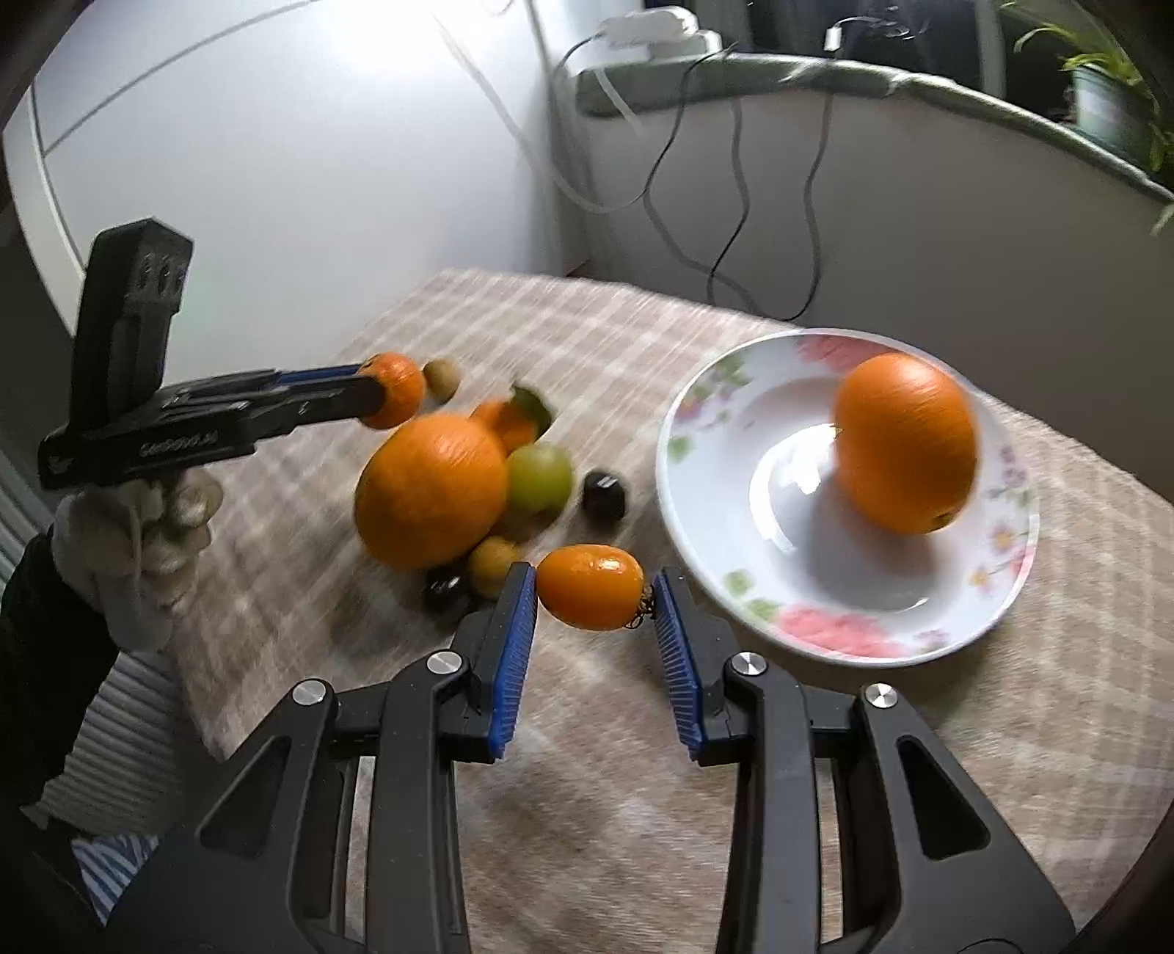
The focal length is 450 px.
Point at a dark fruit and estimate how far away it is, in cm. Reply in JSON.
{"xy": [604, 494], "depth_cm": 19.6}
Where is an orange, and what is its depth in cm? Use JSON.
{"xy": [906, 439], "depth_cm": 13.2}
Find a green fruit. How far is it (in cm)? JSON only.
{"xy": [539, 478], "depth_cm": 20.5}
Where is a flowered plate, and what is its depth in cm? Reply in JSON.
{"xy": [742, 587], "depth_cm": 14.5}
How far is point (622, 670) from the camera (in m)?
0.160
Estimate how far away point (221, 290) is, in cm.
29.6
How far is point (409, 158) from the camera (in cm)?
39.5
